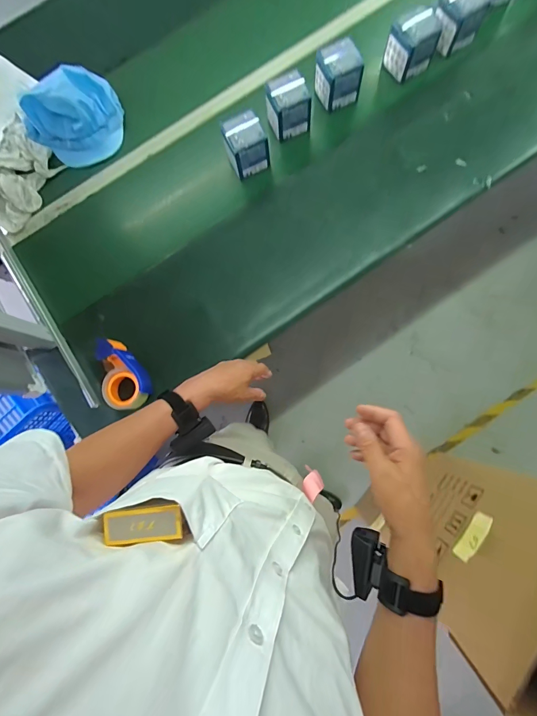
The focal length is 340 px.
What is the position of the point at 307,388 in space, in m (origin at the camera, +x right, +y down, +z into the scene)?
(0.160, 0.125, 1.376)

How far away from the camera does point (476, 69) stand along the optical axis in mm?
907

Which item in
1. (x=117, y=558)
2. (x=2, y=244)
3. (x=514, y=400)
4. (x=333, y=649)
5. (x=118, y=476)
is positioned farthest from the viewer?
(x=514, y=400)

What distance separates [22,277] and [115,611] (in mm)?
907

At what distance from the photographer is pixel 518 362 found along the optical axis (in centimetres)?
139.9

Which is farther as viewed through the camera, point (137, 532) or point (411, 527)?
point (411, 527)

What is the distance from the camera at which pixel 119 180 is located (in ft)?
2.884

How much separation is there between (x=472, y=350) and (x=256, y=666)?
148.2cm

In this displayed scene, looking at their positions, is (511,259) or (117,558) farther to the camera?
(511,259)

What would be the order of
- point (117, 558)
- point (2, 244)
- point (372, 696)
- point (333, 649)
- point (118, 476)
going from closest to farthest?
point (117, 558), point (333, 649), point (372, 696), point (118, 476), point (2, 244)

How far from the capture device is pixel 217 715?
0.169 m

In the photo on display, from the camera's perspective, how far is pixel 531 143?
83.3cm

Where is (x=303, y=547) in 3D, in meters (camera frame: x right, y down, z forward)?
(0.037, 0.199, 0.355)

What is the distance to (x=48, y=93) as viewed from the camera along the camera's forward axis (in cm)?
79.1

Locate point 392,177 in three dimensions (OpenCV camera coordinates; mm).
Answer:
(294, -427, 803)

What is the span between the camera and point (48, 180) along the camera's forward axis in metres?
0.900

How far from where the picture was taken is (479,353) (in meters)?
1.395

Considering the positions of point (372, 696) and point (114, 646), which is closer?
point (114, 646)

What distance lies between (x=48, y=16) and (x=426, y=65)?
3.632 ft

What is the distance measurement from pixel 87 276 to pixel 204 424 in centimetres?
58.1

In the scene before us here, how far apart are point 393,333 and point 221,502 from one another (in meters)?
1.306

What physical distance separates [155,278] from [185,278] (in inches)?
2.86

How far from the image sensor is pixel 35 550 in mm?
189
